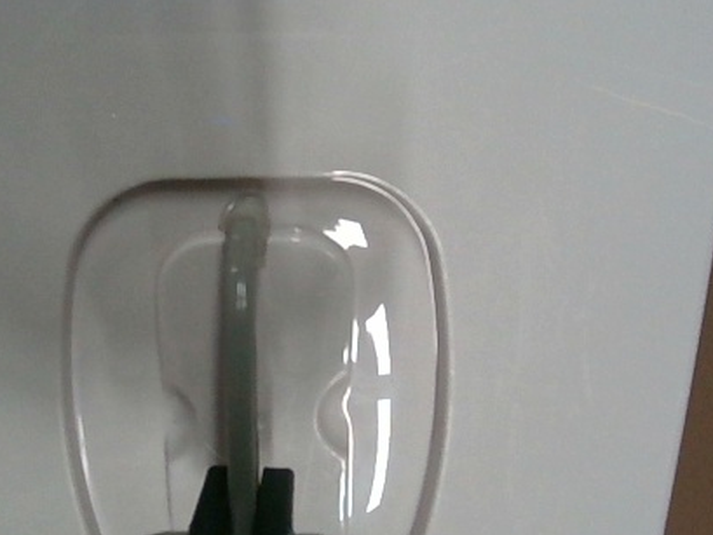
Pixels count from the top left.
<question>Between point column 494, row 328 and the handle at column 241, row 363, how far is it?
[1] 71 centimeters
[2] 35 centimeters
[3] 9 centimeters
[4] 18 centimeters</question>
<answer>[3] 9 centimeters</answer>
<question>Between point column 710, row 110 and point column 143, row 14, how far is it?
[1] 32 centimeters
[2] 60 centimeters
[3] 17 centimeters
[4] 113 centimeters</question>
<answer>[3] 17 centimeters</answer>
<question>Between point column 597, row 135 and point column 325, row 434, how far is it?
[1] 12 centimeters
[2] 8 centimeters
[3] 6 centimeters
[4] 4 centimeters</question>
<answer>[1] 12 centimeters</answer>
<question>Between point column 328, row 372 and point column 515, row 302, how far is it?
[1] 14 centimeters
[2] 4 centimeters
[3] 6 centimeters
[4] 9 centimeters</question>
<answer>[3] 6 centimeters</answer>
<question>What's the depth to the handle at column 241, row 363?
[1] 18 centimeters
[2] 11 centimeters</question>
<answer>[1] 18 centimeters</answer>
